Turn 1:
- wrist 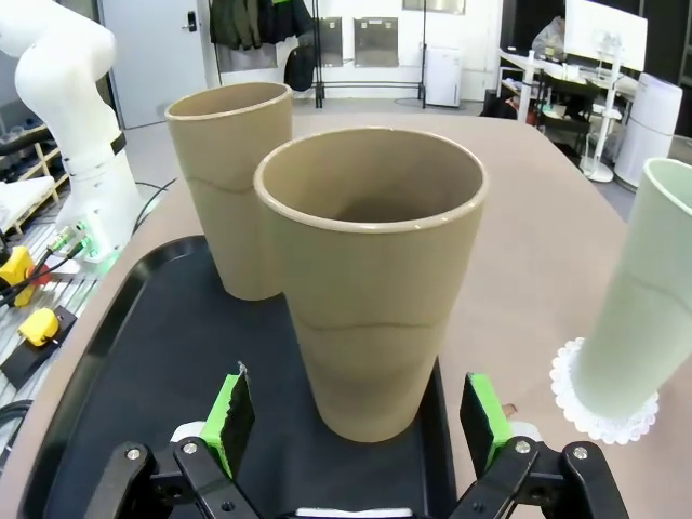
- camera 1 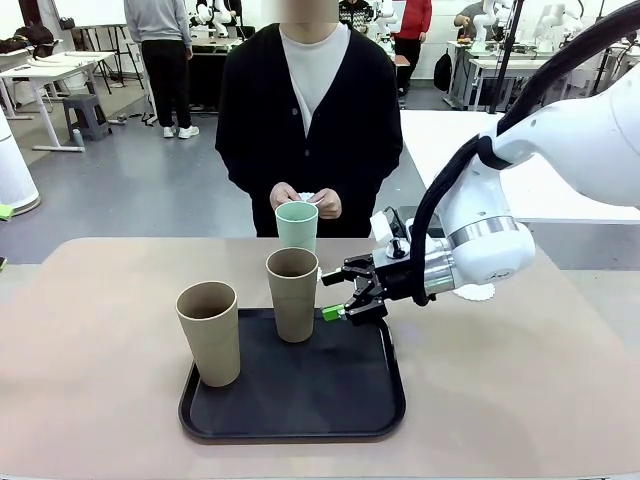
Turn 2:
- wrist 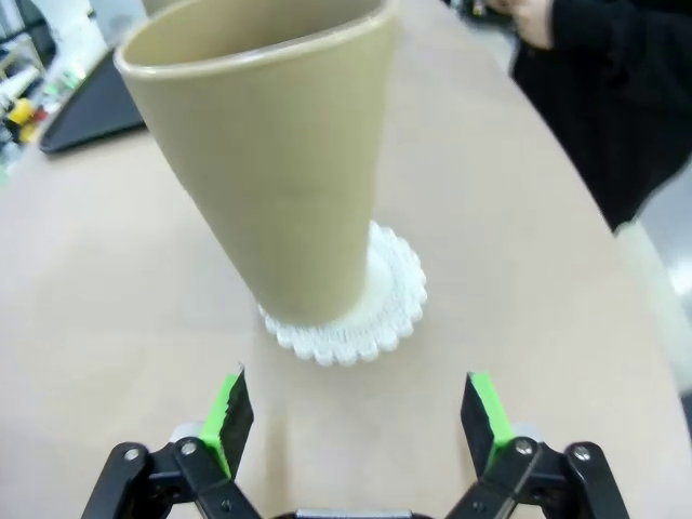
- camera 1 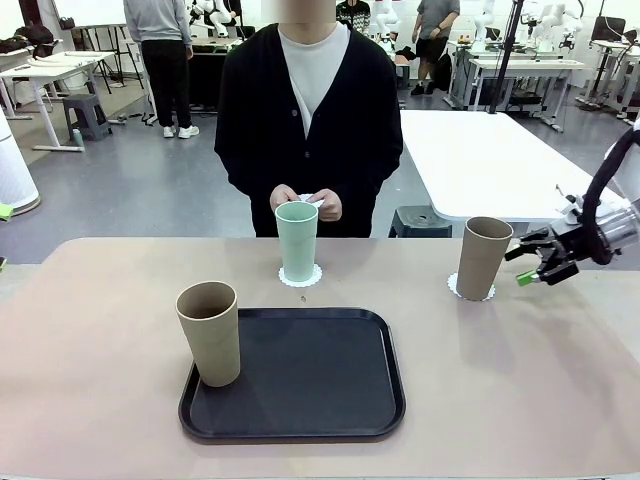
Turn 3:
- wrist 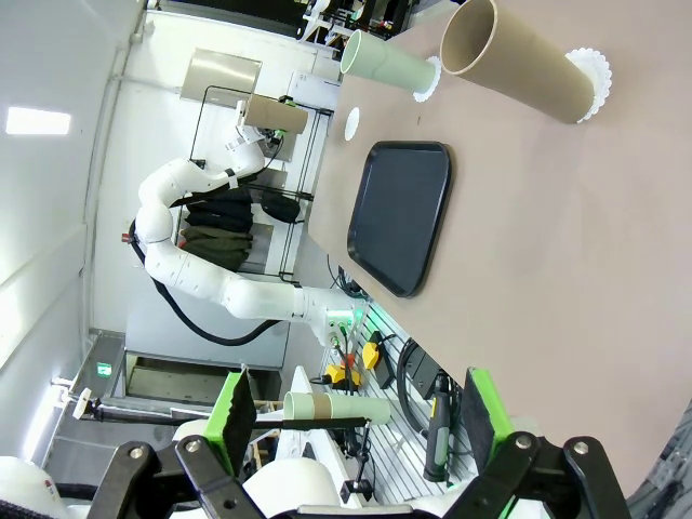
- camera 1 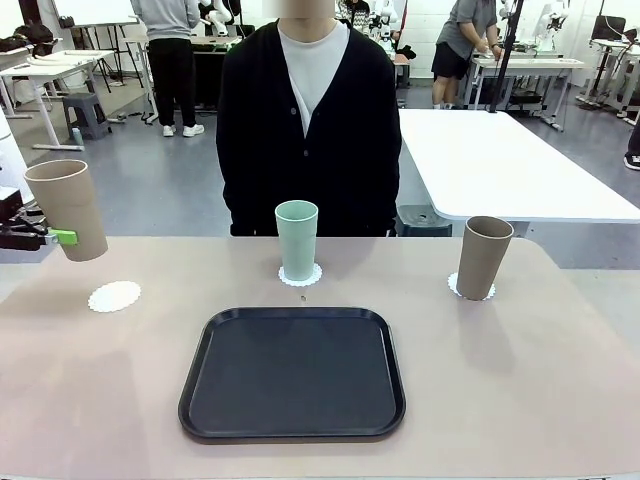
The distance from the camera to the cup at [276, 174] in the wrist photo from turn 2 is 10 cm.
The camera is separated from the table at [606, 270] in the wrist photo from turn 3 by 32 cm.
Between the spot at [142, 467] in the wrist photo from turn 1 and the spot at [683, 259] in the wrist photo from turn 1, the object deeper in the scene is the spot at [683, 259] in the wrist photo from turn 1.
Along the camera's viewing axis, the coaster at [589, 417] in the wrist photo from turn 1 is 22 cm out.
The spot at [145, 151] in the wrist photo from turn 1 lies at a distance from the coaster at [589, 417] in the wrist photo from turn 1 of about 351 cm.
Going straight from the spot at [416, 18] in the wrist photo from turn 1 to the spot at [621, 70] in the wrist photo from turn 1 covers 196 cm.
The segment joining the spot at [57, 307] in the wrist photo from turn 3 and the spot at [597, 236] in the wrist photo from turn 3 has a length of 429 cm.
